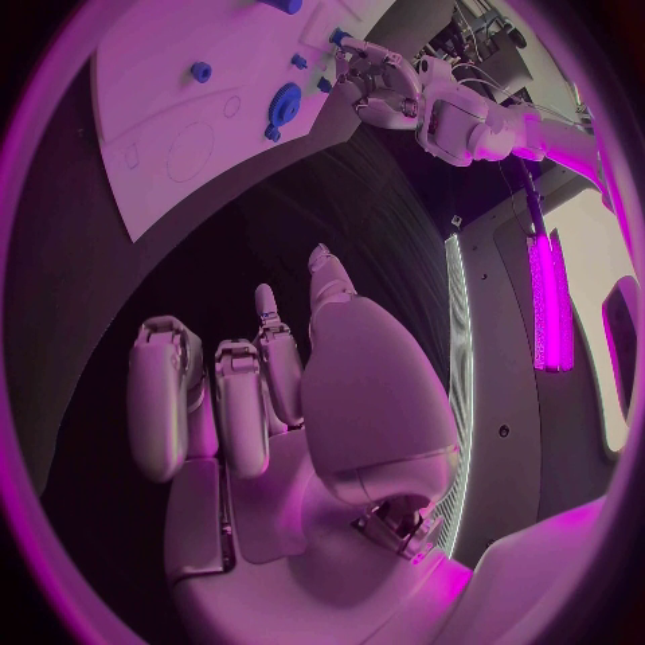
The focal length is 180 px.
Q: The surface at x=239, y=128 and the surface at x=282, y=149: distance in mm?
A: 180 mm.
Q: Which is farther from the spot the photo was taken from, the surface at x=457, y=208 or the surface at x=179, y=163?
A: The surface at x=457, y=208.
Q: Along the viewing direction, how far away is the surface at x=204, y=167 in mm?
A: 177 mm.
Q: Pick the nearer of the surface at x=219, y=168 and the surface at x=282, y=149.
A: The surface at x=219, y=168.
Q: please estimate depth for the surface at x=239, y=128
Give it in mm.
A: 174 mm.
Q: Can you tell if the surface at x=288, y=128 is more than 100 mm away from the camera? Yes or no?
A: Yes.
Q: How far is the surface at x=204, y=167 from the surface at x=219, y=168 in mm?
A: 32 mm.
